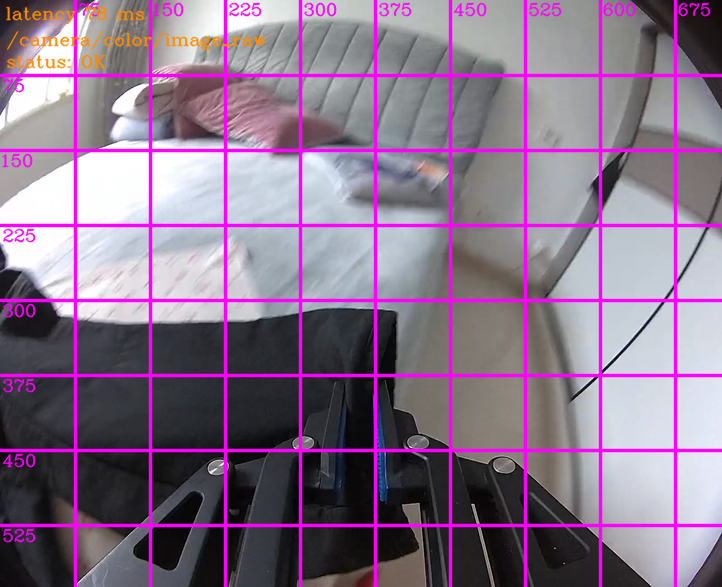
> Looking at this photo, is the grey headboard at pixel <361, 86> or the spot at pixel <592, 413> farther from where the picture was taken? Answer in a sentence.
From the camera's viewpoint, the farther of the grey headboard at pixel <361, 86> and the spot at pixel <592, 413> is the grey headboard at pixel <361, 86>.
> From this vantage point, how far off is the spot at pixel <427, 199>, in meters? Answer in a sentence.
The spot at pixel <427, 199> has a depth from the camera of 0.697 m.
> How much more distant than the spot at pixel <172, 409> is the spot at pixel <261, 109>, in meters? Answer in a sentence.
Subtracting the depth of the spot at pixel <172, 409> from that of the spot at pixel <261, 109> gives 0.697 m.
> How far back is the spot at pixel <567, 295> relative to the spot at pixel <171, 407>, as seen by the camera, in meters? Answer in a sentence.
The camera's distance to the spot at pixel <567, 295> is greater than its distance to the spot at pixel <171, 407> by 0.921 m.
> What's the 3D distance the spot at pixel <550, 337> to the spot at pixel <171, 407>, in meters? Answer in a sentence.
Taking depth into account, the spot at pixel <550, 337> and the spot at pixel <171, 407> are 1.471 m apart.
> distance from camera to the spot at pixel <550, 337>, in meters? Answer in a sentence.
The camera is separated from the spot at pixel <550, 337> by 1.159 m.
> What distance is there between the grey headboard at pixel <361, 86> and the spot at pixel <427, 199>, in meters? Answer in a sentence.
The real-world distance between the grey headboard at pixel <361, 86> and the spot at pixel <427, 199> is approximately 0.734 m.
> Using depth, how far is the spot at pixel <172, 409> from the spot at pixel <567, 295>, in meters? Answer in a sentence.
The spot at pixel <567, 295> lies at a distance from the spot at pixel <172, 409> of about 1.480 m.
